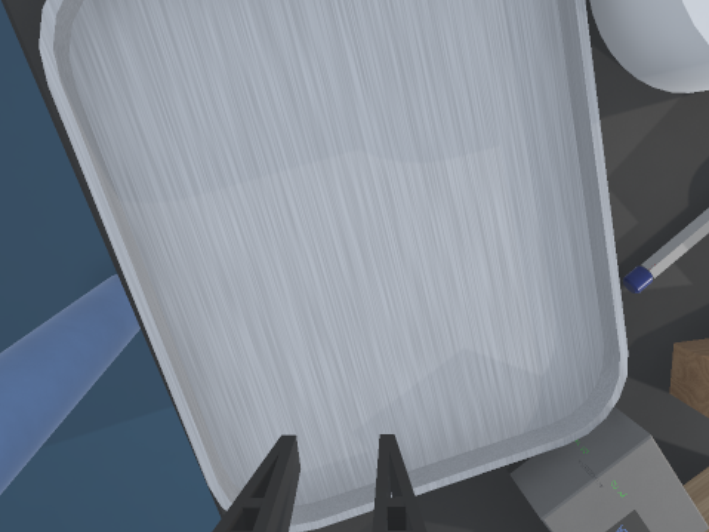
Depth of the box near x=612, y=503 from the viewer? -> 21.5 centimetres.
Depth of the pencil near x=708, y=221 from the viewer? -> 22.8 centimetres.
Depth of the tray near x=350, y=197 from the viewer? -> 21.4 centimetres.
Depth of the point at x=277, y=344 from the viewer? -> 22.2 centimetres.
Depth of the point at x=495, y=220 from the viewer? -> 22.2 centimetres.
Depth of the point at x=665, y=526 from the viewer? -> 22.1 centimetres.
